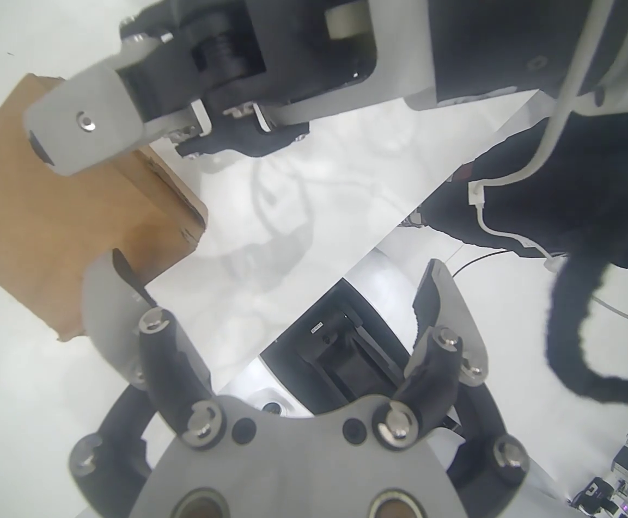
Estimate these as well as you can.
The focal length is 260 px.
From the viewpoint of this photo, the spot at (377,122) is 22.6 cm away.
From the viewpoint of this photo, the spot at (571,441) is 226.4 cm away.
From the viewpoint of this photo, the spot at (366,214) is 24.7 cm away.
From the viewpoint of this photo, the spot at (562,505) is 26.2 cm away.
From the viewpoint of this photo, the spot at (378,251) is 72.3 cm away.
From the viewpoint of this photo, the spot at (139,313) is 7.8 cm away.
